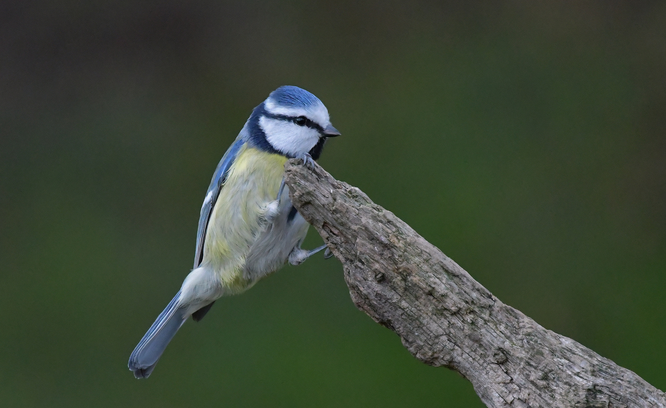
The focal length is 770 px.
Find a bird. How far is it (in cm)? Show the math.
Location: (246, 214)
Opposite edges: (146, 377), (312, 94)
Size in the image = sqrt((312 - 146)^2 + (377 - 94)^2) = 328 px
Actual size ≈ 11.8 cm
Depth = focal length * actual size / size in the image = 770 * 11.8 / 328 = 27.7 cm
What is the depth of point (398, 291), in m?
0.228
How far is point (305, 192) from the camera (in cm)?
23.7
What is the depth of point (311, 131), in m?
0.264
